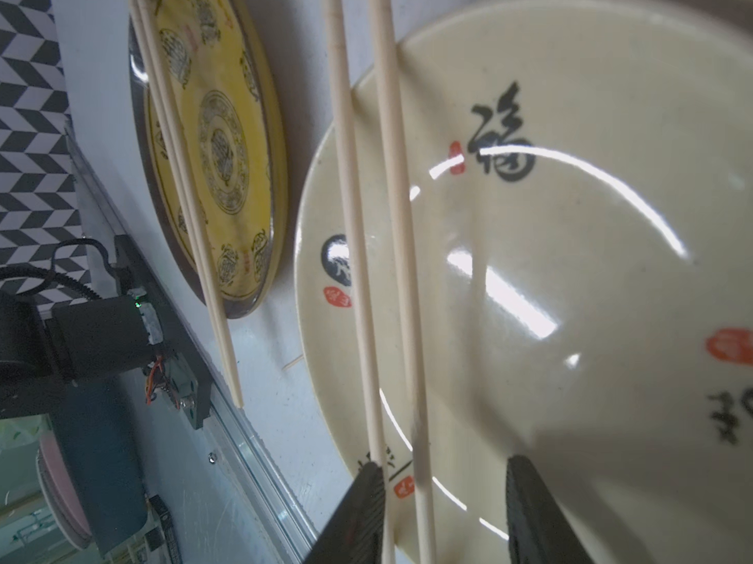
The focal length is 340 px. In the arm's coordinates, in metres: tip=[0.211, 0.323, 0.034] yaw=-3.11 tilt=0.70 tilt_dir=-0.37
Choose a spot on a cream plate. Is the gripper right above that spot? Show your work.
Cream plate: at (600, 259)
Where the gripper would land: (428, 479)
Gap right in the image: about 0.035 m
Gap up in the image: about 0.059 m
Image right, in the arm's axes = (cos(yaw), sin(yaw)) = (cos(-3.11), sin(-3.11)) = (-1.000, -0.032)
Image up, in the arm's axes = (-sin(yaw), cos(yaw)) = (0.032, -1.000)
Move = gap right * image right + gap up * image up = 0.035 * (-1.000, -0.032) + 0.059 * (0.032, -1.000) = (-0.033, -0.060) m
Goal = tip + move = (0.211, 0.323) + (-0.033, -0.060) = (0.178, 0.263) m
Distance to move = sqrt((-0.033)^2 + (-0.060)^2) = 0.068 m
Lined up (within 0.02 m)? 0.068 >= 0.02, so no
